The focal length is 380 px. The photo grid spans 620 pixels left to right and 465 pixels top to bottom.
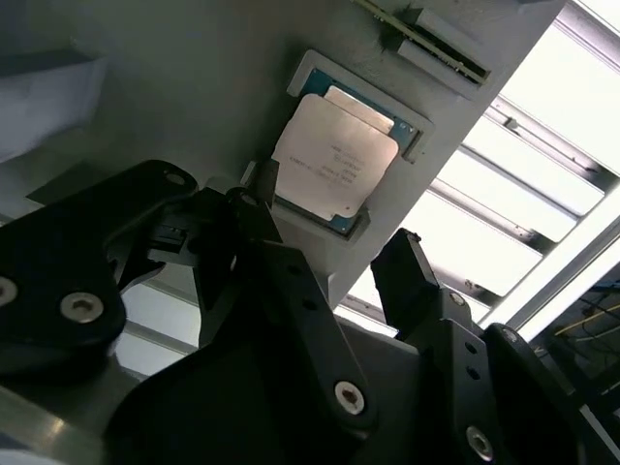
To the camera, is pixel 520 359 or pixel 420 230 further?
pixel 420 230

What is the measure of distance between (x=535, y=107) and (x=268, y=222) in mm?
131

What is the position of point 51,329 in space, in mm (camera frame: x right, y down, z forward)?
(-37, 14, 55)

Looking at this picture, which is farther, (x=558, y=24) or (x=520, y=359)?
(x=558, y=24)

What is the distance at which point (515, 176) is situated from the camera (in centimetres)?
17.7

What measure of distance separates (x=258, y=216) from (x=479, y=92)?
88 mm

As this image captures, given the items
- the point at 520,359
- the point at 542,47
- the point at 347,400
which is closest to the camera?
the point at 347,400

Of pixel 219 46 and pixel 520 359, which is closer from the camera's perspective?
pixel 520 359

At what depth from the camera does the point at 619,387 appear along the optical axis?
1.25 metres

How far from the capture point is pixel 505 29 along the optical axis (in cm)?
14.1

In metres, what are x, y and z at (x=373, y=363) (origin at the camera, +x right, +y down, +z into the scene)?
(0.014, 0.028, 0.080)

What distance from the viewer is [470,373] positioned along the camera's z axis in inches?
3.31

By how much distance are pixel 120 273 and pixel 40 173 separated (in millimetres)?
119

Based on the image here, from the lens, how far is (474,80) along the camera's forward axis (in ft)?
0.42

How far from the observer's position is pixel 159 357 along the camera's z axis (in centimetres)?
23.4

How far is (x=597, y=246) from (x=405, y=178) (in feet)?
0.37

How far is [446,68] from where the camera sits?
128 mm

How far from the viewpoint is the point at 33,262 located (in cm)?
6.3

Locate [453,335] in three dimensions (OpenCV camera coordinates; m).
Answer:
(0.035, 0.025, 0.091)

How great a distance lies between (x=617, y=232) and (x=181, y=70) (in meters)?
0.22

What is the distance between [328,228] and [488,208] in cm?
8.0

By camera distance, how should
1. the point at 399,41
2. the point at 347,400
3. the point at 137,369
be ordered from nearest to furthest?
1. the point at 347,400
2. the point at 399,41
3. the point at 137,369

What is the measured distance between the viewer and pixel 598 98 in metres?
0.16
